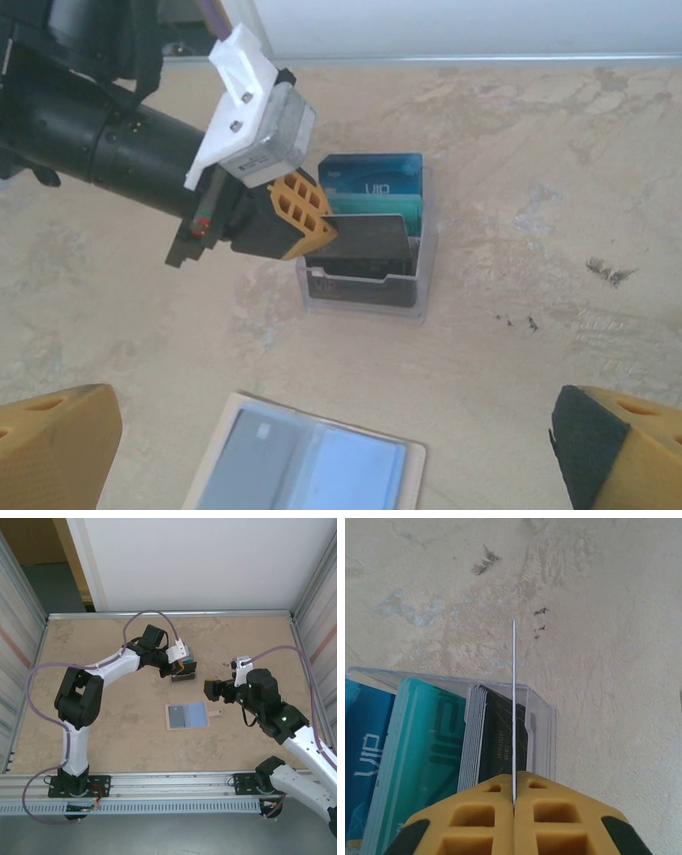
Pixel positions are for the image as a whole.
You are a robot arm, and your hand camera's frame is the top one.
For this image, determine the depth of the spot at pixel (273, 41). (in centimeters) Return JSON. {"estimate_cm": 74.7}
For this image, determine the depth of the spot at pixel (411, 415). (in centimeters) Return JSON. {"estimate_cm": 32.1}
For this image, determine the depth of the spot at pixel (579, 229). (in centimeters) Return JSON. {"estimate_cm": 37.3}
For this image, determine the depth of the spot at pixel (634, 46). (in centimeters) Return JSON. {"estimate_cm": 54.2}
